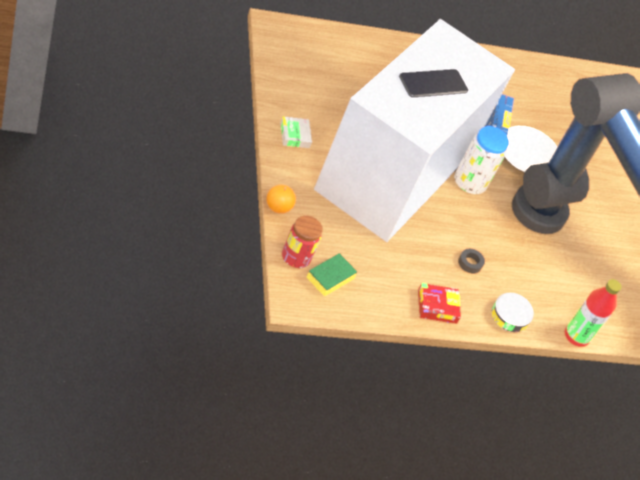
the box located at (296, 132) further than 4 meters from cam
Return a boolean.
false

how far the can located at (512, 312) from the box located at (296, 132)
0.63 meters

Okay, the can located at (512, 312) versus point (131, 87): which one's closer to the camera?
the can located at (512, 312)

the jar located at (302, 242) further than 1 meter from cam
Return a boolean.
true

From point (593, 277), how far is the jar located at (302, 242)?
0.72 meters

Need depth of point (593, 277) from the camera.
2.97 meters

